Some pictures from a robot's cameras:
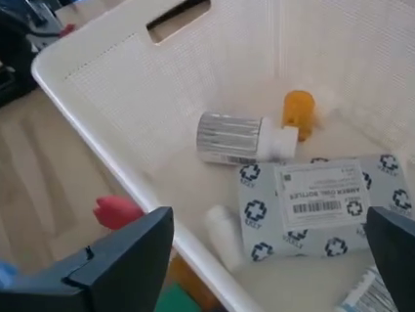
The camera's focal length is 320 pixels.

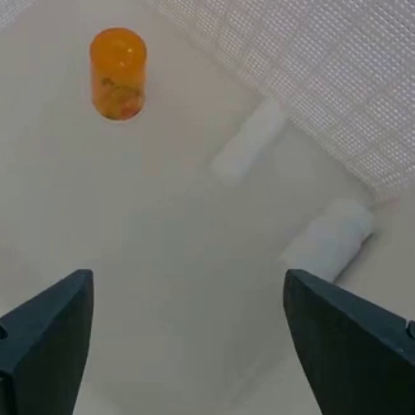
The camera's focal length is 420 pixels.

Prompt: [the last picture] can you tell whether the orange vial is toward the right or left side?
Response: left

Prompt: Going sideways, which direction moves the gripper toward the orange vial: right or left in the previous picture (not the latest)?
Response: right

